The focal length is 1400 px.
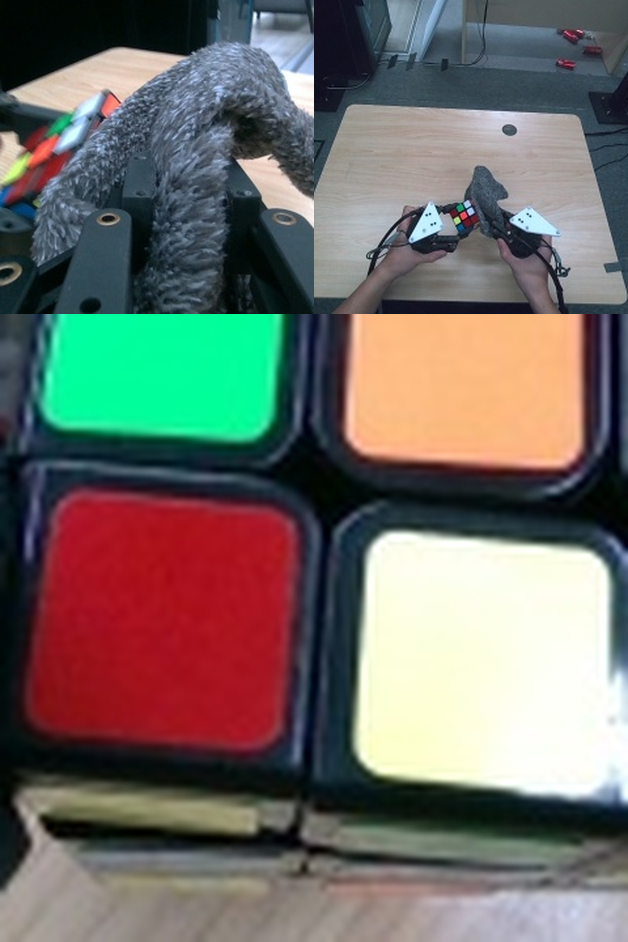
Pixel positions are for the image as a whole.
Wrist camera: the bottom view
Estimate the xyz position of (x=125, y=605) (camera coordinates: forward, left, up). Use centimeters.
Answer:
(8.9, 1.2, 0.2)

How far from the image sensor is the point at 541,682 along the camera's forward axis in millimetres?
87

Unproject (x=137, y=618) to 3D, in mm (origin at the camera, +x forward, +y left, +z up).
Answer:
(88, 11, 1)

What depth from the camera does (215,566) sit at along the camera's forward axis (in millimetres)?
89

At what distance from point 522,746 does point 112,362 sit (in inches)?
1.44

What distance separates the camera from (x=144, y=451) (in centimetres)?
9.1

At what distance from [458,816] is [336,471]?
0.077 feet

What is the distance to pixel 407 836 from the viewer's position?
0.088 m

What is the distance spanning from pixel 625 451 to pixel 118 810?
0.040 meters

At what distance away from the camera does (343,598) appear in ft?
0.290

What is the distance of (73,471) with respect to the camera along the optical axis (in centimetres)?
9.1

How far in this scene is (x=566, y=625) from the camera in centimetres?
8.8

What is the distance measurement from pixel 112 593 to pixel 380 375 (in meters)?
0.023

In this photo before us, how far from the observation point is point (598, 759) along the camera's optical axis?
0.086 m

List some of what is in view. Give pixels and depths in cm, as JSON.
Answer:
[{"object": "cube", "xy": [483, 368], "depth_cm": 9.2}]
